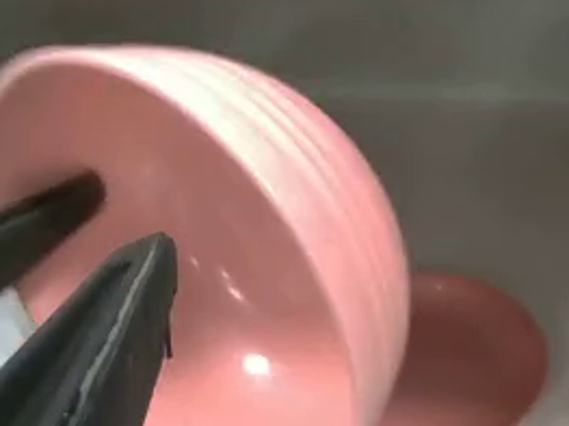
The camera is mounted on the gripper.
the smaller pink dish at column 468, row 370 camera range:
47 cm
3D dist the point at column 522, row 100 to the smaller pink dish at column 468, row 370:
41 cm
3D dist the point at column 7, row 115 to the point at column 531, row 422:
36 cm
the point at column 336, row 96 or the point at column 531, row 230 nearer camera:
the point at column 531, row 230
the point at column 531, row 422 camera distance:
45 cm
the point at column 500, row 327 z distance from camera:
48 cm
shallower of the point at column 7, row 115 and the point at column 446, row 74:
the point at column 7, row 115
